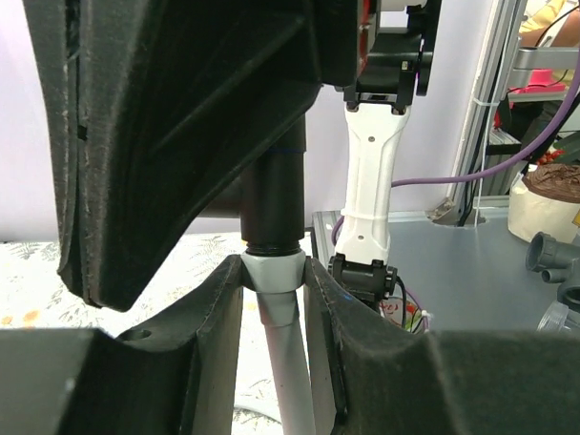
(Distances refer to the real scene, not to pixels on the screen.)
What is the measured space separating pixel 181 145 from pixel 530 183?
0.763 m

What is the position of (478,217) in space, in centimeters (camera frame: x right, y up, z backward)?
(39.1, 0.1, -78.6)

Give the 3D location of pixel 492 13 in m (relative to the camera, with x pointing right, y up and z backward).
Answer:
(0.321, 0.322, -0.598)

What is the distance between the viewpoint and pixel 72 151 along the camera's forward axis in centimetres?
6.8

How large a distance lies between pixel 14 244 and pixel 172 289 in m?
0.407

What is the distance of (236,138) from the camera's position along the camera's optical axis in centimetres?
9.9

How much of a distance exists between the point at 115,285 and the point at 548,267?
698mm

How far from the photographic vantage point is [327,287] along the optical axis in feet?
0.351

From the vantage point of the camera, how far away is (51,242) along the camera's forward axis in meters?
0.768

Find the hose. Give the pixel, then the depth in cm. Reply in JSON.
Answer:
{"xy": [289, 368], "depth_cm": 13.9}

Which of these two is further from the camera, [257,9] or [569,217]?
[569,217]

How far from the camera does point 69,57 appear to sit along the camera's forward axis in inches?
2.50

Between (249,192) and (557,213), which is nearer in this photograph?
(249,192)

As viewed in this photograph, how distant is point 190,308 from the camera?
0.090 meters

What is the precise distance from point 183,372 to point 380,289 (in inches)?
17.17

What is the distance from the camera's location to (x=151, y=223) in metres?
0.081

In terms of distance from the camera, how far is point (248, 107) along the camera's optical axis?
3.94 inches
